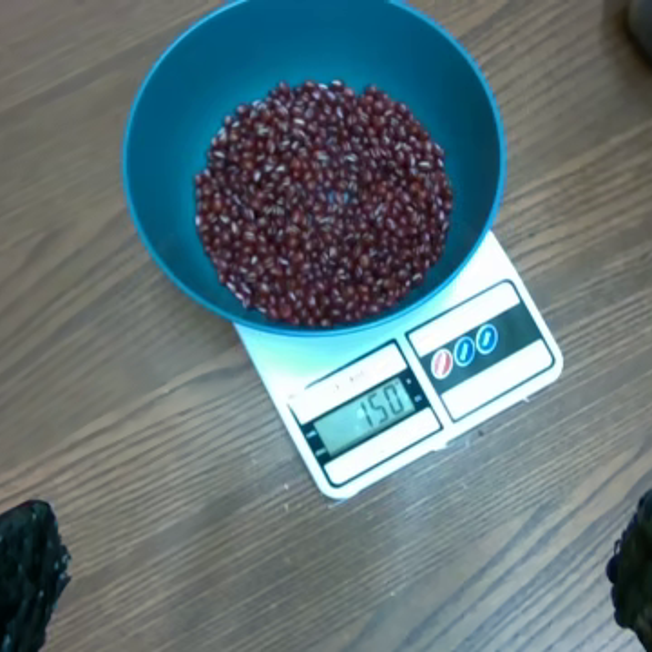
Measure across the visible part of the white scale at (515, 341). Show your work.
Physical size: about 15.2 cm
Edges: (282, 417), (525, 291)
Size in the image = sqrt((525 - 282)^2 + (417 - 291)^2) = 274 px
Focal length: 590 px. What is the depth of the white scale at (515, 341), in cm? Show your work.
Depth = focal length * physical size / size in the image = 590 * 15.2 / 274 = 32.7 cm
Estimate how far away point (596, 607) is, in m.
0.313
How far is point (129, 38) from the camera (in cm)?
38.8
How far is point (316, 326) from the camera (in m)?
0.293
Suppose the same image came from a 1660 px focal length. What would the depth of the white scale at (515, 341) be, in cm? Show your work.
Depth = focal length * physical size / size in the image = 1660 * 15.2 / 274 = 92.1 cm
